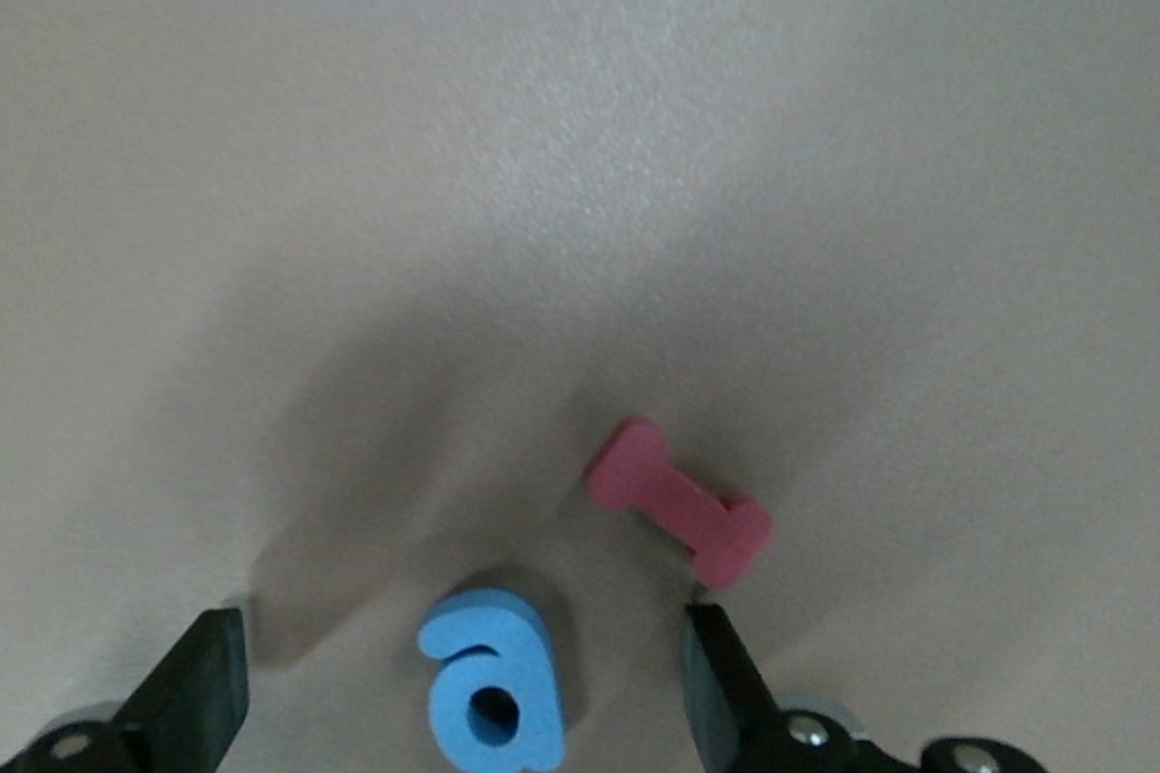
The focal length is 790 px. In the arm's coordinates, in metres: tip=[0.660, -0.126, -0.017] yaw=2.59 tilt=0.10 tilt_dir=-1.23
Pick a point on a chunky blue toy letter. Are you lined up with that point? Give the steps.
Chunky blue toy letter: at (496, 703)
Where the gripper would land: (464, 622)
Offset right in the image ≈ 0.009 m
Offset up in the image ≈ -0.010 m
Image right, in the arm's axes = (cos(yaw), sin(yaw)) = (cos(2.59), sin(2.59)) = (-0.852, 0.524)
Image up, in the arm's axes = (-sin(yaw), cos(yaw)) = (-0.524, -0.852)
Move = offset right × image right + offset up × image up = 0.009 × (-0.852, 0.524) + (-0.010) × (-0.524, -0.852) = (-0.002, 0.013) m
Target = tip + move = (0.660, -0.126) + (-0.002, 0.013) = (0.658, -0.113) m
Length of the move = √((-0.002)² + 0.013²) = 0.013 m
Lined up (within 0.02 m)? 0.013 < 0.02, so yes
